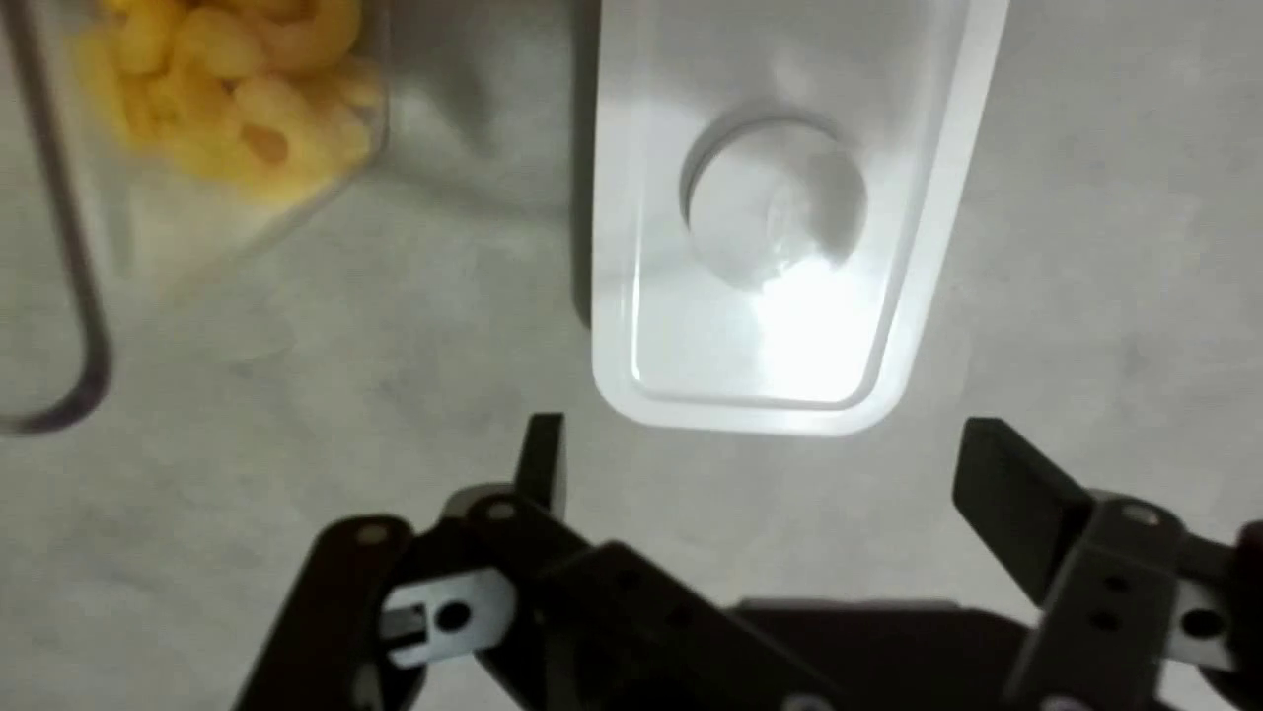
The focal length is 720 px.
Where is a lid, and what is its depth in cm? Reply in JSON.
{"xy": [691, 341], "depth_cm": 27.3}
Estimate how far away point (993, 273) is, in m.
0.255
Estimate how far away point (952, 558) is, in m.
0.321
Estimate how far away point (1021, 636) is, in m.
0.090
